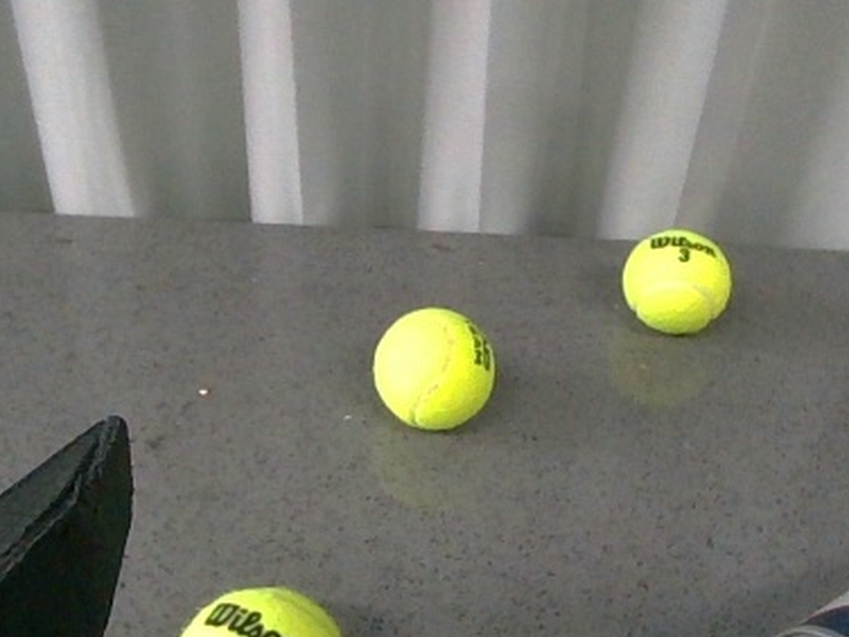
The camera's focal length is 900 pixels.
How far away does the fuzzy yellow ball at (434, 367) sit from the point where this was shot? Use a full sentence.
The z-distance from the camera to the fuzzy yellow ball at (434, 367) is 472 millimetres.
How wide is the fuzzy yellow ball at (434, 367) from the gripper's point of view? Use a full sentence.
A gripper closing on the fuzzy yellow ball at (434, 367) needs an opening of about 65 millimetres.
